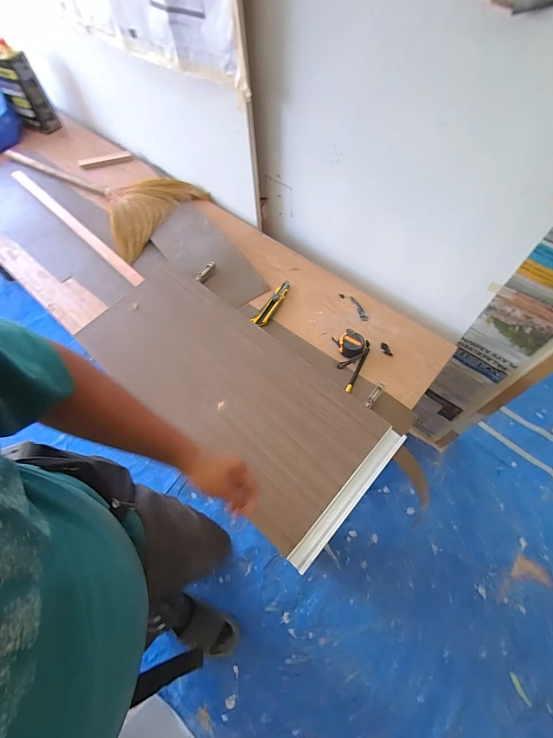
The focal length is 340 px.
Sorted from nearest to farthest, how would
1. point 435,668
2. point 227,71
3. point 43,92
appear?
point 227,71
point 435,668
point 43,92

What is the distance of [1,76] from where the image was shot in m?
1.298

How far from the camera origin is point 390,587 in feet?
3.676

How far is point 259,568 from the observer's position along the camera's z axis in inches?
45.04

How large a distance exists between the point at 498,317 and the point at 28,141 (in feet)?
6.347

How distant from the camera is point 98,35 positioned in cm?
100.7

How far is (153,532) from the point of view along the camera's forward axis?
52.3 centimetres

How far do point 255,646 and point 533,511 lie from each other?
1071 mm

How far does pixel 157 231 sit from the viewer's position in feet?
3.340

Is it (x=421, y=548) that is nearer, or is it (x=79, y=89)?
(x=421, y=548)

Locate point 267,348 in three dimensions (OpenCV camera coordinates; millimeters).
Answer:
(-21, -49, 796)

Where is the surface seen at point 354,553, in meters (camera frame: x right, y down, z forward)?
(0.271, 0.641, 1.168)

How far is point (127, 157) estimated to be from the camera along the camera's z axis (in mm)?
1264

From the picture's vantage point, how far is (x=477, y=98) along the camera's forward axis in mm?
661

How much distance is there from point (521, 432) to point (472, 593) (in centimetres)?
64.9

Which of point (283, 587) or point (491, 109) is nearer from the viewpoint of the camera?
point (491, 109)

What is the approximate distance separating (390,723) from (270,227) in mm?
1540

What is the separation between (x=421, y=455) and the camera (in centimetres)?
130.2

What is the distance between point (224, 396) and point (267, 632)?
83.7 cm

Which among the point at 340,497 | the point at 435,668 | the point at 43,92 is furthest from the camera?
the point at 43,92

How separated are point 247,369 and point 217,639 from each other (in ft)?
2.835

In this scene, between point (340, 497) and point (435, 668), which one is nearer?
point (340, 497)

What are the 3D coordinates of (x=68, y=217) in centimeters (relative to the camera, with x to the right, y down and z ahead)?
(-67.7, -49.4, 109.4)
